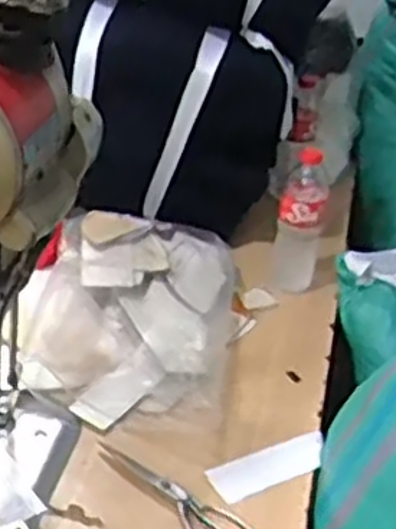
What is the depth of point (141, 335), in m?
1.190
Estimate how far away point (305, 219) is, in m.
1.317
